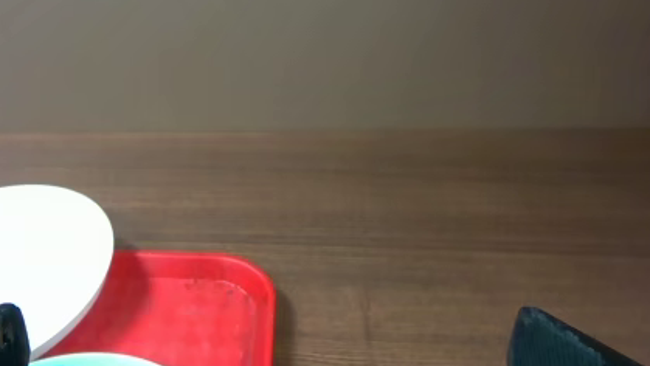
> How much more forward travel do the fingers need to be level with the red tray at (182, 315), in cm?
19.7 cm
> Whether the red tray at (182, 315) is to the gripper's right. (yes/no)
no
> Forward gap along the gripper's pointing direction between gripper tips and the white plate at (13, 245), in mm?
256 mm
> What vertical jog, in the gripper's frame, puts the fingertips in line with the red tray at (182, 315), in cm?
down 18.2 cm
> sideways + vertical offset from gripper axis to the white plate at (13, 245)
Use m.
left 0.205 m, down 0.167 m
